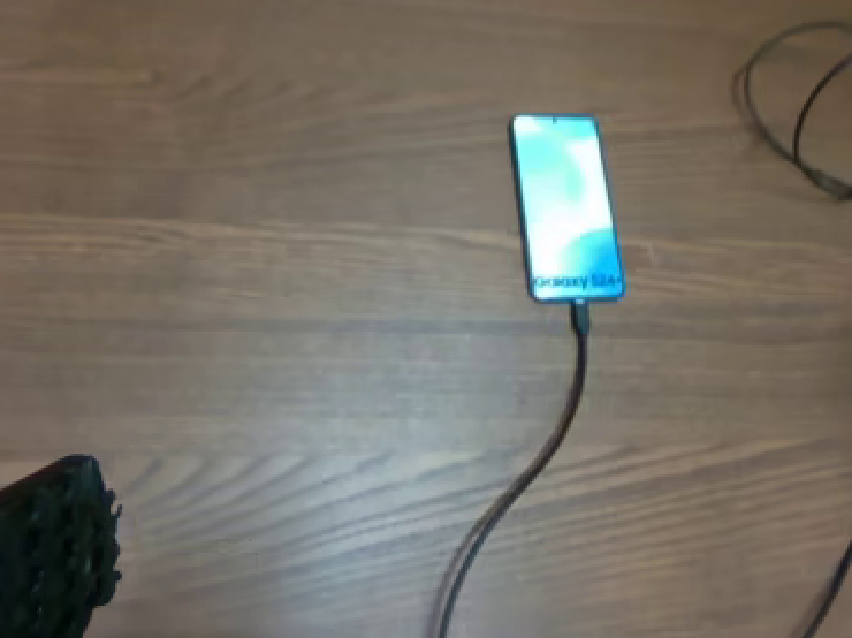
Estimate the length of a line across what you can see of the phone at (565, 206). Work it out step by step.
Actual size ≈ 7.3 cm
Edge pixels: (521, 213), (608, 201)
Size in the image = √((608 − 521)² + (213 − 201)²) = 88 px
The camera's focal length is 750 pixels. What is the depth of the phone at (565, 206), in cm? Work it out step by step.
Distance = focal length × actual size / size in the image = 750 × 7.3 / 88 = 62.2 cm
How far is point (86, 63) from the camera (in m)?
0.551
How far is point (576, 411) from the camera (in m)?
0.538
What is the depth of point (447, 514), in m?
0.490
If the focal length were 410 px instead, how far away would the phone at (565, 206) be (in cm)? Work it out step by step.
Distance = focal length × actual size / size in the image = 410 × 7.3 / 88 = 34.0 cm
